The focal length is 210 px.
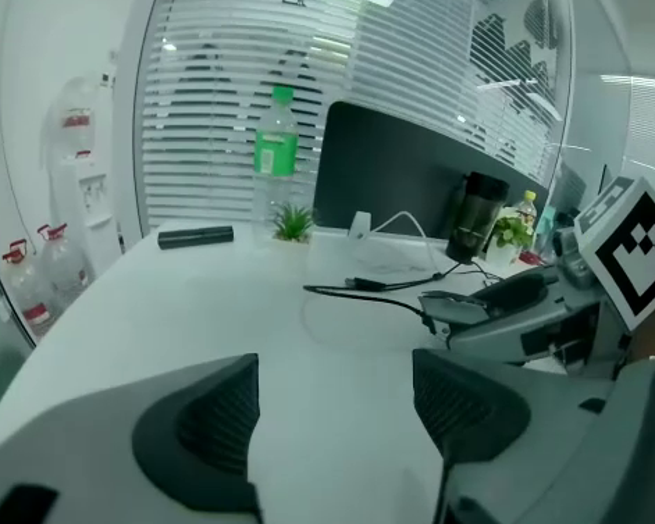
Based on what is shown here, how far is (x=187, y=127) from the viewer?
1.018ft

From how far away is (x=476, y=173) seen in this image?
34.8 cm

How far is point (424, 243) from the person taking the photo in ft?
1.553

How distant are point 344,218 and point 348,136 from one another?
0.157 meters

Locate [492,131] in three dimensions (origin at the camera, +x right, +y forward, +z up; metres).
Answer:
(0.472, 0.441, 0.371)

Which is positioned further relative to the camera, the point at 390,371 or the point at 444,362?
the point at 390,371

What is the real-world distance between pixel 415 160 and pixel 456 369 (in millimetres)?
420

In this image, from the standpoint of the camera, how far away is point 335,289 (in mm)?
263

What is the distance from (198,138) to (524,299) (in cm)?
54.4

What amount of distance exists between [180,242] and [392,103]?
48.8 cm

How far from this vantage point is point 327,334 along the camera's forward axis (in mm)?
195

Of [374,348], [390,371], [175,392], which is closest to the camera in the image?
[175,392]

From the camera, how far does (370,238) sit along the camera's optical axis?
44.4cm

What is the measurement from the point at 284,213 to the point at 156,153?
0.319 meters

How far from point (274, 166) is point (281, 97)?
0.097 m

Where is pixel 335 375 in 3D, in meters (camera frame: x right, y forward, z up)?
(0.006, 0.156, -0.091)

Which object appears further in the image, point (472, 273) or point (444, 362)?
point (472, 273)

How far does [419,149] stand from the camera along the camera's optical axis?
1.208ft

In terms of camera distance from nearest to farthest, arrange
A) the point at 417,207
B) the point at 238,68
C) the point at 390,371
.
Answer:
the point at 390,371, the point at 238,68, the point at 417,207

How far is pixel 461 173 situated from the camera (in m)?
0.409

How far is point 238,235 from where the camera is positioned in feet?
1.174

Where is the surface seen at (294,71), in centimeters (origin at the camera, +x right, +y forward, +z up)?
(-6.5, 30.9, 35.9)

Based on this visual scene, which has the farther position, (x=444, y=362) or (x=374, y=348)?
(x=374, y=348)
